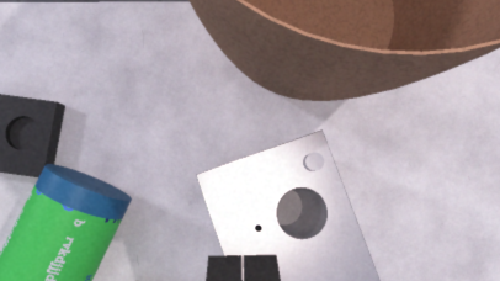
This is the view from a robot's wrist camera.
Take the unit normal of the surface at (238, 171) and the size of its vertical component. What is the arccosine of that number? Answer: 0 deg
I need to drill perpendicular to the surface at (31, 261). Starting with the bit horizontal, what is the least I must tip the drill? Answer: 86 deg
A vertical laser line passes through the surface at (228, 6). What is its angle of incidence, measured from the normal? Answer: 88 deg
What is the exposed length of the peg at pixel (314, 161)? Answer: 0.008 metres
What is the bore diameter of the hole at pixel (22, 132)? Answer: 0.028 metres
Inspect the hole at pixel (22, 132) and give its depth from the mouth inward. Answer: 0.005 metres
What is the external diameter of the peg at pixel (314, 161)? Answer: 0.011 metres
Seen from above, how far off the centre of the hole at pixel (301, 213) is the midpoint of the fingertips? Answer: 0.041 metres
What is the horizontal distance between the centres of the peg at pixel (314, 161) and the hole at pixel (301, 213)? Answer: 0.032 metres
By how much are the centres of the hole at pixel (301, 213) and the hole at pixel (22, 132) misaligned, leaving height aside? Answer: 0.224 metres
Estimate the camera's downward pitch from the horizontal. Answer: 81 deg
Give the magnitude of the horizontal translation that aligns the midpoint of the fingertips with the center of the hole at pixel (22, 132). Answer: 0.196 metres
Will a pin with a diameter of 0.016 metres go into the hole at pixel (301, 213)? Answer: yes
